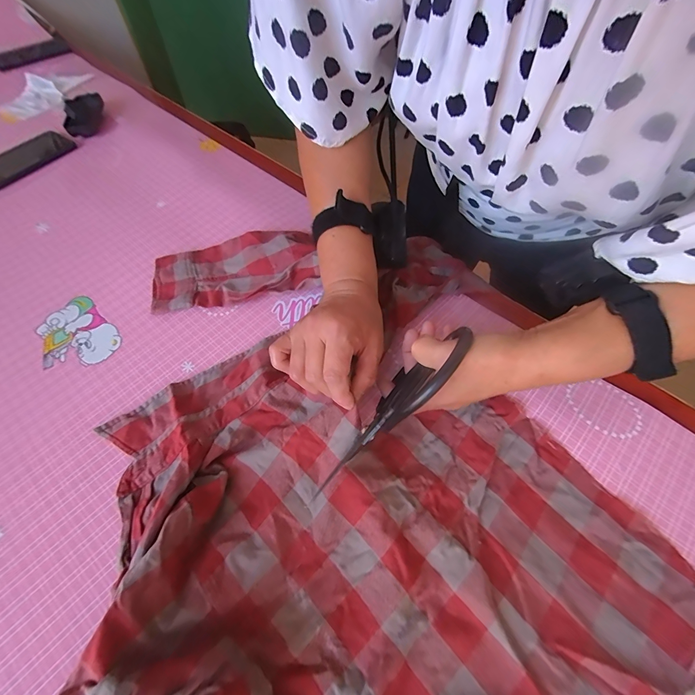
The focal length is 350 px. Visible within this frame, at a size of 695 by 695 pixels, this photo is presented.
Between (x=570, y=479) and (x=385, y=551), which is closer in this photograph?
(x=385, y=551)

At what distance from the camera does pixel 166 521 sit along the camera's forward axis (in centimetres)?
27.5

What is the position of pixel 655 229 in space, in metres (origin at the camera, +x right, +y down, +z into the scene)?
(0.193, -0.074, 0.216)

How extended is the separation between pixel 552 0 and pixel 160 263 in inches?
18.50

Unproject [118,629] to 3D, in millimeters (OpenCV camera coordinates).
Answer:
(-152, 187, 229)

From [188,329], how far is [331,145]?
0.861 feet

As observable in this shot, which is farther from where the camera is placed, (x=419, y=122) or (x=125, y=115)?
(x=125, y=115)

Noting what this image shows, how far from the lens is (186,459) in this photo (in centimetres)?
31.4

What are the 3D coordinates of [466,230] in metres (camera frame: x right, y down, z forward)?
(0.206, -0.204, 0.599)

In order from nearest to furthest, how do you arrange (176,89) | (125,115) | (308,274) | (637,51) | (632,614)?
(637,51) → (632,614) → (308,274) → (125,115) → (176,89)

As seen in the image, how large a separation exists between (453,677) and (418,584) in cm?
6.1

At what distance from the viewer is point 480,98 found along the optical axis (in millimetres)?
230

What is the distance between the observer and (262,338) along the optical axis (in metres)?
0.412

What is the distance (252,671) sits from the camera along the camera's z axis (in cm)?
24.0

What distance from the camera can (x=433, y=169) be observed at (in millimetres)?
510

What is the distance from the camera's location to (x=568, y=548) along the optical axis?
30.2cm

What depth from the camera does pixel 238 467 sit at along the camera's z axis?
327 mm

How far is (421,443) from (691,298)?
0.771 feet

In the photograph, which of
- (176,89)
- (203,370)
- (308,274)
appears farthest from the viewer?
(176,89)

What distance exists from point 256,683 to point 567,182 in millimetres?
407

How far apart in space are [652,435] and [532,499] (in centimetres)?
15.1

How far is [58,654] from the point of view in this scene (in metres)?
0.263

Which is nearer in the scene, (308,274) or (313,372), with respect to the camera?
(313,372)
